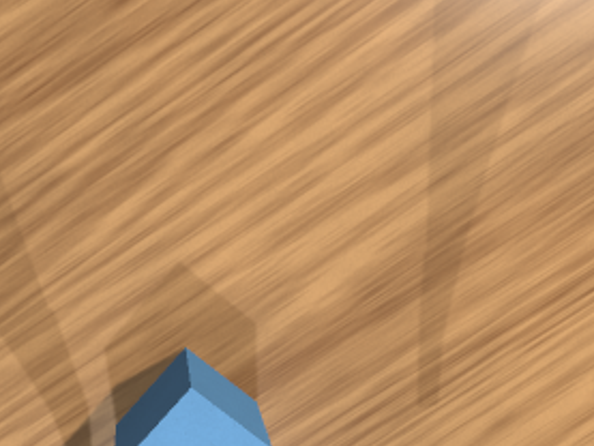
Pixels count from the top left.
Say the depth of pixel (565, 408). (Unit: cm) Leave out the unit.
19.1
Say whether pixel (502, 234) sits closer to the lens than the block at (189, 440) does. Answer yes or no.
no
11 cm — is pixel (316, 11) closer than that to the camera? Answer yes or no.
no
